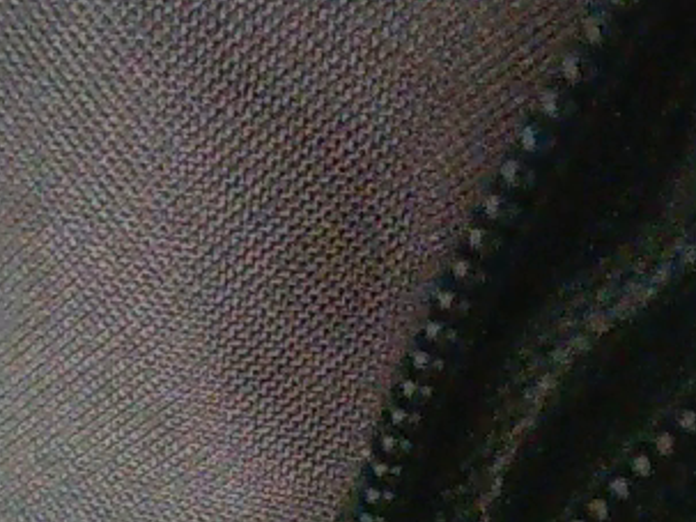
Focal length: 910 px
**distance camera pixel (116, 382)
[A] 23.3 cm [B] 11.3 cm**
[B]

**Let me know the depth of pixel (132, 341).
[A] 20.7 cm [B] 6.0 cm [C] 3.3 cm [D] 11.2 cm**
[D]

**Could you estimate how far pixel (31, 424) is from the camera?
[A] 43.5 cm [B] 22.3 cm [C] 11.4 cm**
[C]

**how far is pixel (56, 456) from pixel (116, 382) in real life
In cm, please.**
1.2 cm.

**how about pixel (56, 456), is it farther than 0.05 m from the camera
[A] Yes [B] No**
[A]

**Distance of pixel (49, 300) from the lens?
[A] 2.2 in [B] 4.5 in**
[B]

